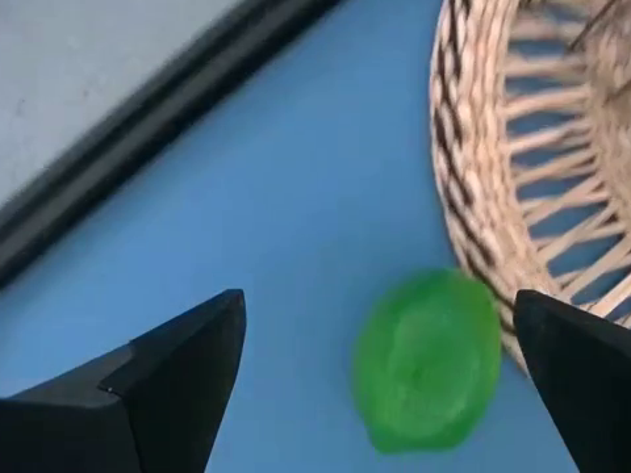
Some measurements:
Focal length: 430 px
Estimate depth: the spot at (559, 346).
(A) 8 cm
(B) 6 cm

A

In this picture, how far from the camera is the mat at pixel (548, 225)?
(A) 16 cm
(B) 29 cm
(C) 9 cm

A

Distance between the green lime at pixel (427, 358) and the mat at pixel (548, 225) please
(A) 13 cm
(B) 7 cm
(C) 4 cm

B

